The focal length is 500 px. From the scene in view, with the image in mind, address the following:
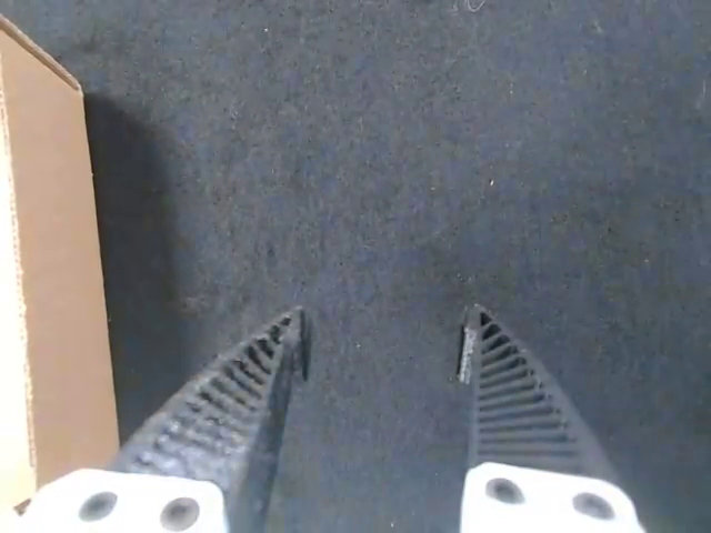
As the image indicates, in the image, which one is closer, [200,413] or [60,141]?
[200,413]

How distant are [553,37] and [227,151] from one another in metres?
0.14

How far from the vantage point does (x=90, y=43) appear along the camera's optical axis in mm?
211

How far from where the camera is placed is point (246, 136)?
200mm

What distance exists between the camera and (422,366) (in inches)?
7.17

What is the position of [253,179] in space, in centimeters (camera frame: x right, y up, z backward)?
(-3.7, 3.2, -19.7)

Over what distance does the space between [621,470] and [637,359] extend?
0.04 m

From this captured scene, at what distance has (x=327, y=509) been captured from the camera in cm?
17.8

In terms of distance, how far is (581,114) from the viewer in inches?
7.51

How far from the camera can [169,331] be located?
0.19 metres

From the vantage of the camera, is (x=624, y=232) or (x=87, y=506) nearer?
(x=87, y=506)

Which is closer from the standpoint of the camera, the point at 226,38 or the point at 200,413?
the point at 200,413

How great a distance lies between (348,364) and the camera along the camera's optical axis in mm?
184

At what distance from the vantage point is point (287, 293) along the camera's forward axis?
0.19 metres

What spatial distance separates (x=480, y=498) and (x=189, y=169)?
165 millimetres

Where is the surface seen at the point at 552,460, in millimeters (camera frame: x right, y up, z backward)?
(34, -33, -84)

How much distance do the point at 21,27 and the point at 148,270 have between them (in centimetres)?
12.1

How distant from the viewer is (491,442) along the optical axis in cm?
8.8

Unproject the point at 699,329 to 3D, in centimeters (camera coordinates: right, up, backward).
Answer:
(12.3, -2.4, -17.7)

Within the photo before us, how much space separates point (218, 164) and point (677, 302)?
177 millimetres
